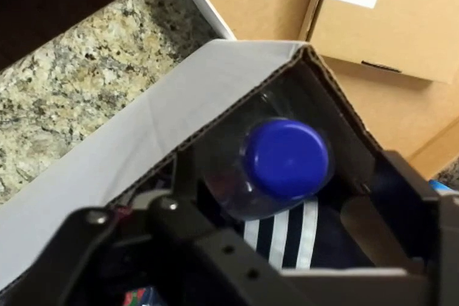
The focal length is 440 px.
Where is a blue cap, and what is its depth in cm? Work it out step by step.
Pixel: (287, 154)
Edges: (244, 153), (328, 167)
Size in the image = √((328 − 244)² + (167 − 153)²) = 85 px
Real size ≈ 3.2 cm
Distance = focal length × real size / size in the image = 440 × 3.2 / 85 = 16.6 cm
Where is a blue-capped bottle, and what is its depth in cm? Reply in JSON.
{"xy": [263, 154], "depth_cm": 16.2}
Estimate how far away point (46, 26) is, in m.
1.196
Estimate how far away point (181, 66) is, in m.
0.386
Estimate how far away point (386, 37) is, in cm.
42.1
